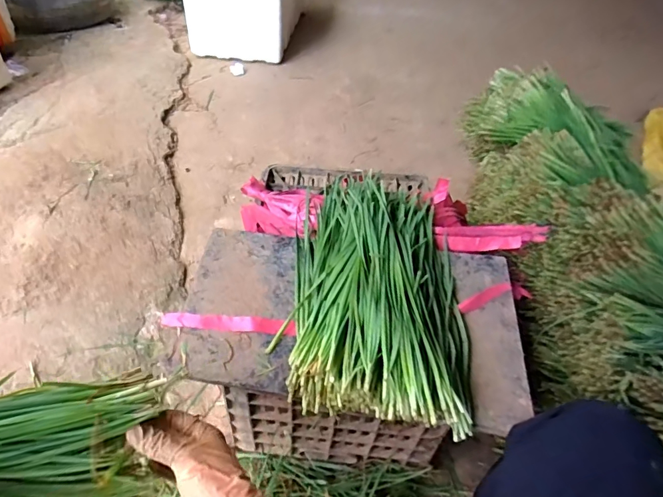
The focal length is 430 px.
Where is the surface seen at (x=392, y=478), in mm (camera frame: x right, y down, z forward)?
(95, 367, 705)

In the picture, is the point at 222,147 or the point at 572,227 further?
the point at 222,147

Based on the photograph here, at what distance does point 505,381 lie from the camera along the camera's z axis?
56.1 cm

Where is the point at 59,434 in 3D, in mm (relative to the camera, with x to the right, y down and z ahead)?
(-197, 135, 295)

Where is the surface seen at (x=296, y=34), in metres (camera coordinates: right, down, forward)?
(-0.156, -0.939, 1.896)

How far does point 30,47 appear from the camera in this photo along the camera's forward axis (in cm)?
151.3

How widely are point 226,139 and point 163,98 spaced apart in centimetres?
30.4

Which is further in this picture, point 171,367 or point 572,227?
point 572,227

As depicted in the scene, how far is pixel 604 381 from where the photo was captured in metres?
0.64

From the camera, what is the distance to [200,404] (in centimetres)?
79.0

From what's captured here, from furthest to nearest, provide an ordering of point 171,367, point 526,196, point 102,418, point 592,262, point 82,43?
point 82,43, point 526,196, point 592,262, point 171,367, point 102,418

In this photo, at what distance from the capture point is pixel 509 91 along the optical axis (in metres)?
1.05

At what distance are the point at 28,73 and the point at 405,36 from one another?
4.860 ft

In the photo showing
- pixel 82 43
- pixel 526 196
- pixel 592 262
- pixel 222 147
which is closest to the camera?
pixel 592 262

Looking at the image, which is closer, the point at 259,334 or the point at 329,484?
the point at 259,334

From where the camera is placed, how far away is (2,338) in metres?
0.76

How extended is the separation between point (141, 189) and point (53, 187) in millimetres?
212

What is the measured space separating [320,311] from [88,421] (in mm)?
294

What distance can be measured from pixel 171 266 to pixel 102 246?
0.16 metres

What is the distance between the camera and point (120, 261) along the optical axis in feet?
3.05

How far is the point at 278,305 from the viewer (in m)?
0.61

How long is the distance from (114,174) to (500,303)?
989 millimetres

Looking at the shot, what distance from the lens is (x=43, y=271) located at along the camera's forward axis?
2.859 feet
